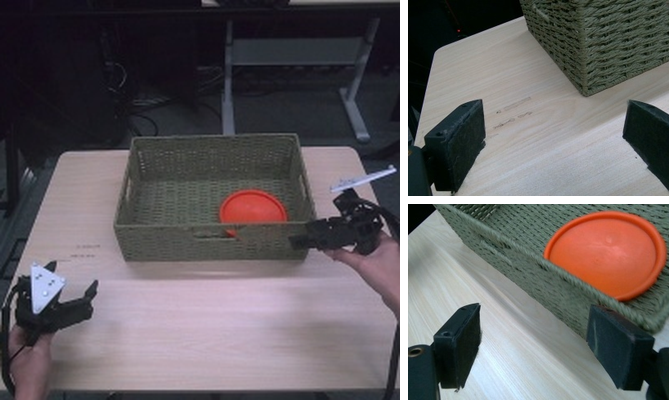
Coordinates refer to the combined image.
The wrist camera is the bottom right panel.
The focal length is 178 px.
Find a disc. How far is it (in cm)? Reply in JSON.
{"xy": [607, 253], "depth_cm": 24.1}
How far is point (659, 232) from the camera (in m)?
0.242
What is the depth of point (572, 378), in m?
0.206
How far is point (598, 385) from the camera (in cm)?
19.4
